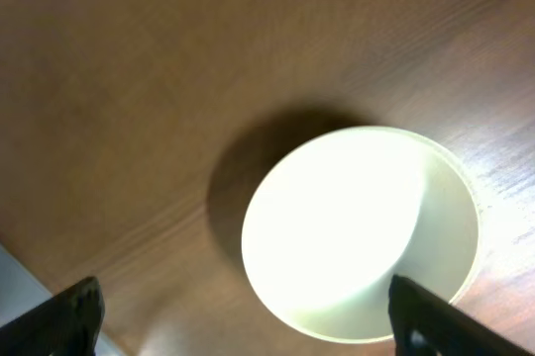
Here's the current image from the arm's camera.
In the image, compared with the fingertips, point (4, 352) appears lower.
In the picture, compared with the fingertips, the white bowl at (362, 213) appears higher.
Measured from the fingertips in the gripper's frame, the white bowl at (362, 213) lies 0.12 m to the right, 0.09 m down and 0.20 m forward.
